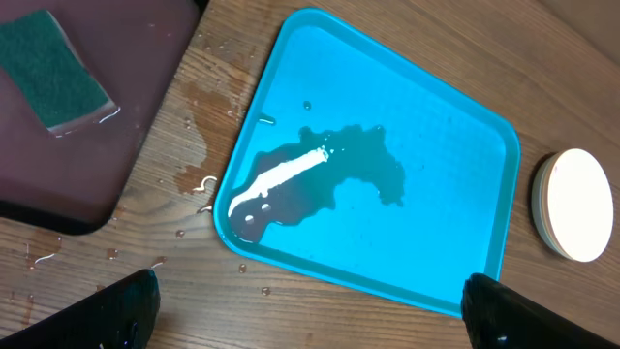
Q: depth from camera for the green sponge at pixel x=60, y=82
Round it. Tell me briefly.
A: The green sponge at pixel x=60, y=82 has a depth from the camera of 27 centimetres.
Q: depth from camera for the dark maroon tray at pixel x=58, y=165
Round it. Tell me briefly.
A: The dark maroon tray at pixel x=58, y=165 has a depth from the camera of 28 centimetres.
Q: depth from camera for pixel x=590, y=49
Round it. Tell me briefly.
A: Pixel x=590, y=49 has a depth from the camera of 61 centimetres.
Q: depth from camera for pixel x=456, y=144
Round it. Tell me briefly.
A: Pixel x=456, y=144 has a depth from the camera of 46 centimetres.
Q: depth from camera for pixel x=208, y=54
Round it. Tell me briefly.
A: Pixel x=208, y=54 has a depth from the camera of 34 centimetres.
Q: depth from camera for pixel x=39, y=47
Round it. Tell me briefly.
A: Pixel x=39, y=47 has a depth from the camera of 26 centimetres.
Q: Ranking pixel x=125, y=26 and pixel x=349, y=82 by distance from the camera, which comes out farther? Tell me briefly.
A: Between pixel x=349, y=82 and pixel x=125, y=26, the one that lies farther from the camera is pixel x=349, y=82.
Q: Would you say pixel x=121, y=75 sits under 10 centimetres away from the camera? (yes/no)
A: No
